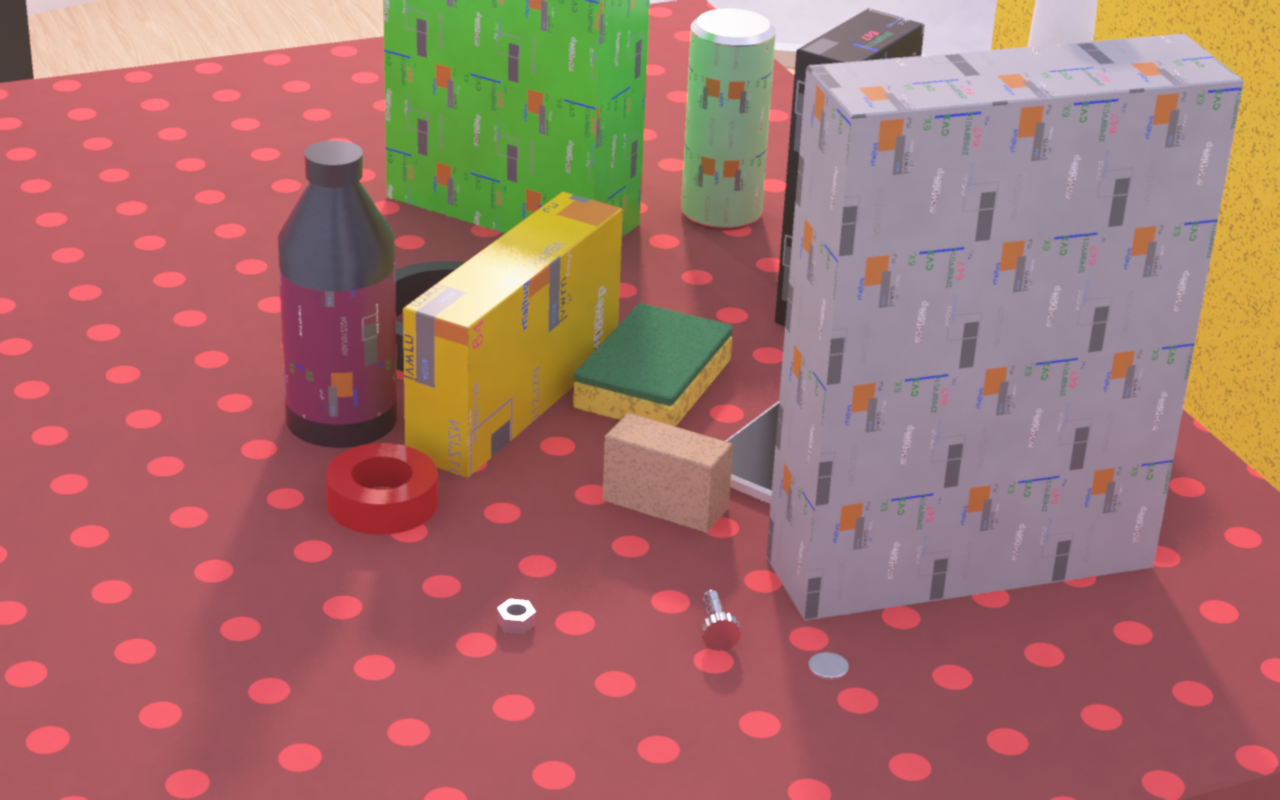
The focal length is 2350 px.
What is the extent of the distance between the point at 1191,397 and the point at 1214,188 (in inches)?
29.94

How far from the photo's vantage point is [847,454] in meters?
1.11

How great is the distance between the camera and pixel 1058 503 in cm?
116.8

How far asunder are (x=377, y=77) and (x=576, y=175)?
31.1 cm

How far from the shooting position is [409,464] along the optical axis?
123.1 cm

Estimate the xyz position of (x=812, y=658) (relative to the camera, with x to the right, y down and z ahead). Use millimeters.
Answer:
(83, 124, 1130)

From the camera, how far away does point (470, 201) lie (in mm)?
1504

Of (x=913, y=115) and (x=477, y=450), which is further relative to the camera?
(x=477, y=450)

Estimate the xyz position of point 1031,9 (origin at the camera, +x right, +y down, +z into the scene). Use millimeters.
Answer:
(324, -324, 1949)

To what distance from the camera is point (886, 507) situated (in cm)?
113.6

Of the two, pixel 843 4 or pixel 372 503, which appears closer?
pixel 372 503

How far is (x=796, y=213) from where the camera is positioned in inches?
43.29

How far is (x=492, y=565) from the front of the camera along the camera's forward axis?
3.900ft

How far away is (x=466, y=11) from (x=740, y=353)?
273mm

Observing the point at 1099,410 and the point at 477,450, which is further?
the point at 477,450

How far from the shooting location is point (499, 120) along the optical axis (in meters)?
1.46

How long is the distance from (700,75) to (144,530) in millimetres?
477

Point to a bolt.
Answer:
(719, 625)
